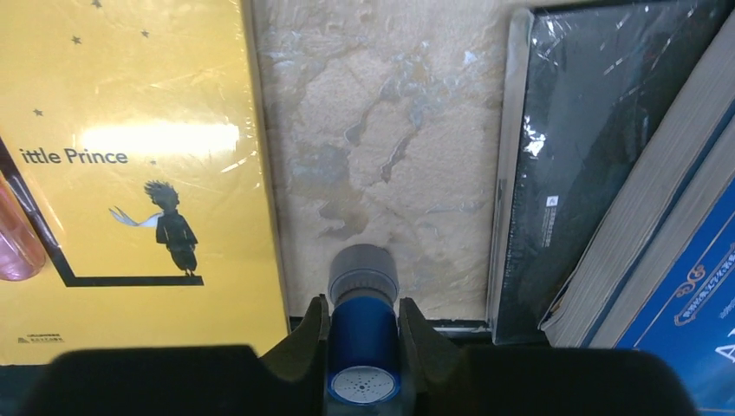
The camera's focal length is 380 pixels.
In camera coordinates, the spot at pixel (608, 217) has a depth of 0.144 m.
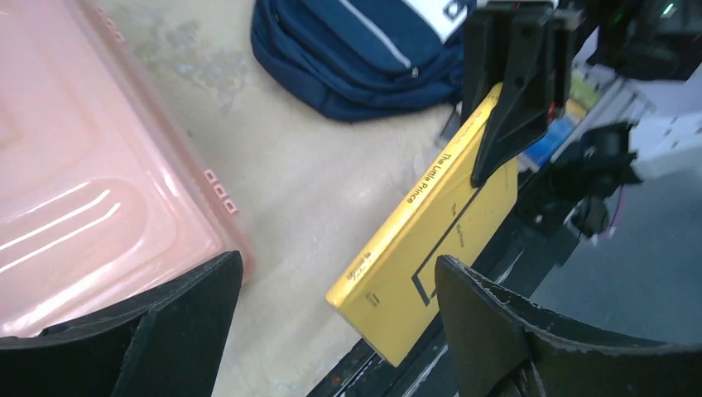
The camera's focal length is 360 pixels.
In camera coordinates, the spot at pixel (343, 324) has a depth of 0.474 m.
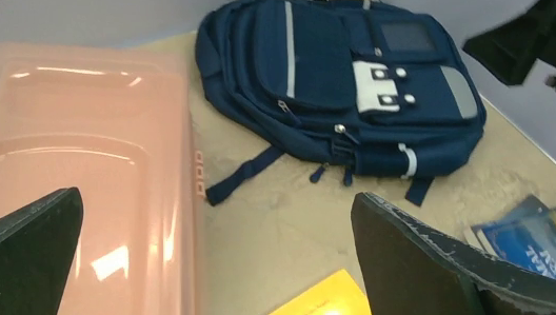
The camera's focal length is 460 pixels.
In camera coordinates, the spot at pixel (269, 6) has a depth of 0.756 m.
